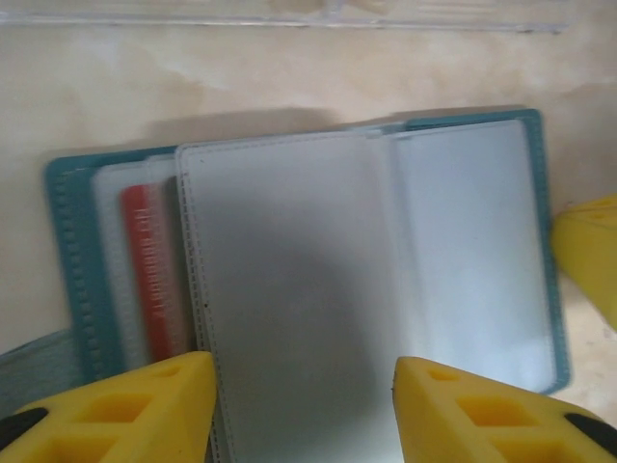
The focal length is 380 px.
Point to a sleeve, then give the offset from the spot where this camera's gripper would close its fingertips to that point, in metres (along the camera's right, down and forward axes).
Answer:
(289,280), offset (-0.004, -0.022, 0.008)

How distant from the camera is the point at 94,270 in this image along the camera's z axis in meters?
0.090

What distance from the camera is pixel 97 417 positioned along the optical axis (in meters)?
0.069

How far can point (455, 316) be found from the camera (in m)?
0.118

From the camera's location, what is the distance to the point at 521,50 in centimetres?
13.8

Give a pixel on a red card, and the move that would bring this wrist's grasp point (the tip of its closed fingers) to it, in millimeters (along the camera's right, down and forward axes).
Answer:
(154,280), offset (-37, -23, -1)

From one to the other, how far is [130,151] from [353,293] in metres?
0.070

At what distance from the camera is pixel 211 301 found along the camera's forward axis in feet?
0.312

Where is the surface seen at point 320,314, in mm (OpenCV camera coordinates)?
(5, 22, 104)

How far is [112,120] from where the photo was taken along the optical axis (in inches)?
3.83

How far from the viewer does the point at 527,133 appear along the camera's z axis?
126mm

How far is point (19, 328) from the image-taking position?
0.300 ft

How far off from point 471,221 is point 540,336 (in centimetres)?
4.9

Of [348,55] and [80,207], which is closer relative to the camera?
[80,207]

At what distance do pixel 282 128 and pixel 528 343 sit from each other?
0.355 feet

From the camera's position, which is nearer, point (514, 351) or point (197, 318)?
point (197, 318)

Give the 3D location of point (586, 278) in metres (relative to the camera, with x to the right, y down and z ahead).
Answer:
(0.094, 0.014, 0.124)

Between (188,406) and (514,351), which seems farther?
(514,351)

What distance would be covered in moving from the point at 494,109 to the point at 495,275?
0.196 ft
